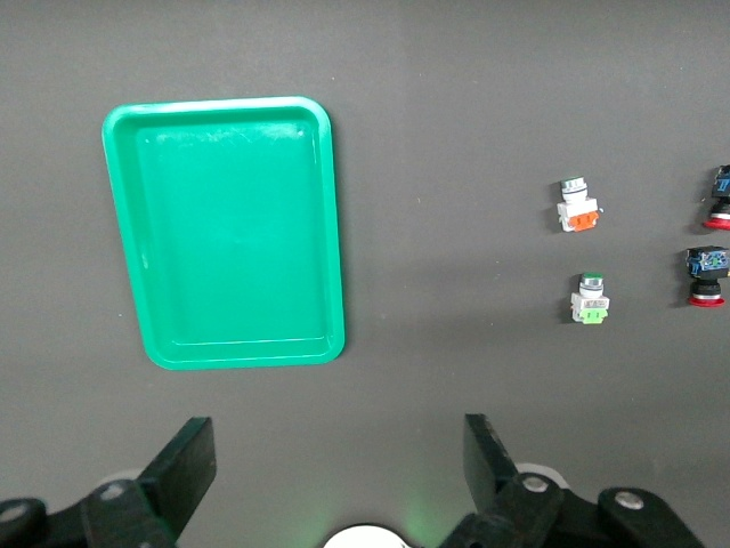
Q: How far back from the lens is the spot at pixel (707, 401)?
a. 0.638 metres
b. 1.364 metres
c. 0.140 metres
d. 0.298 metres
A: a
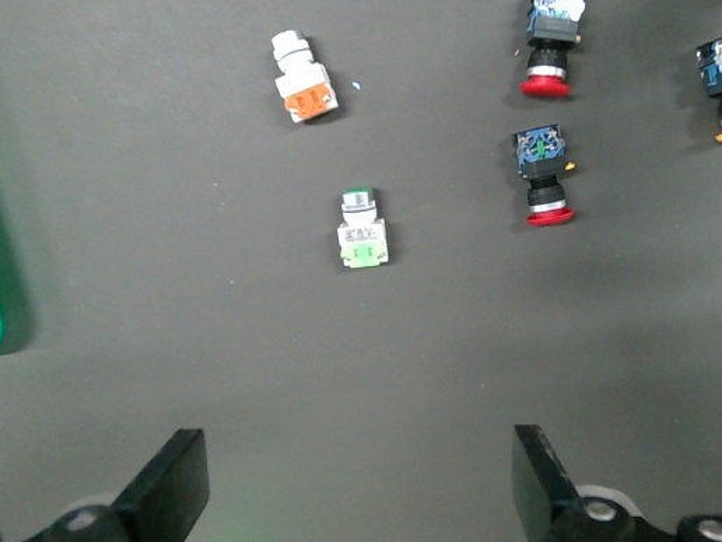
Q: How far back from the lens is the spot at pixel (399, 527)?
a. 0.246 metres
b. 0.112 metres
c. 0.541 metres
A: c
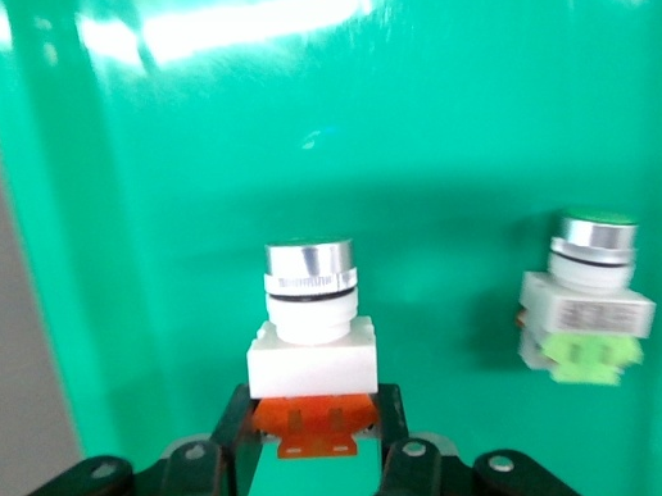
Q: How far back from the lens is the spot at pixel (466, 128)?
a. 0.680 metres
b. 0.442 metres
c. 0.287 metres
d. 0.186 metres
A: d
